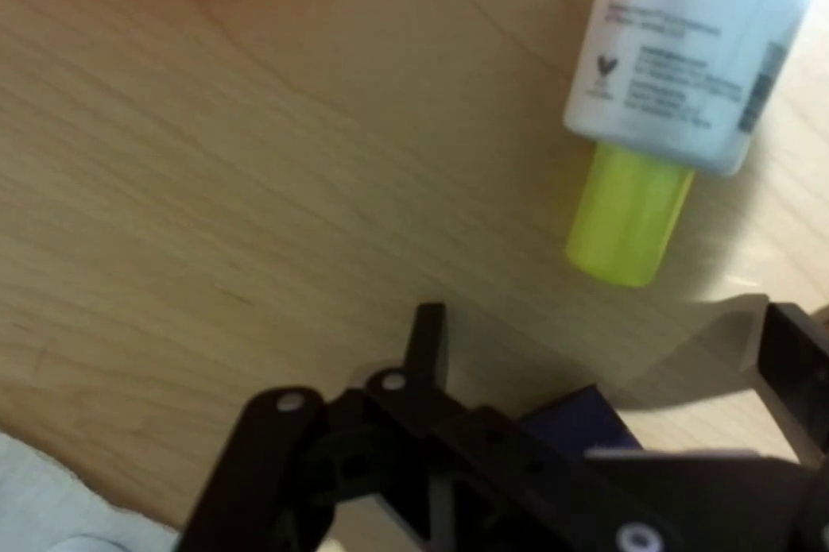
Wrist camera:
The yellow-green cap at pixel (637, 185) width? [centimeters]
Around 2.0 centimeters across.
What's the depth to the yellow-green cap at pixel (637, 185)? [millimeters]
Depth: 119 millimeters.
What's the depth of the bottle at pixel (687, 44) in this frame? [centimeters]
Approximately 10.8 centimeters.
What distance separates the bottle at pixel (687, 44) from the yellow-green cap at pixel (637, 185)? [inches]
My estimate is 1.1 inches.
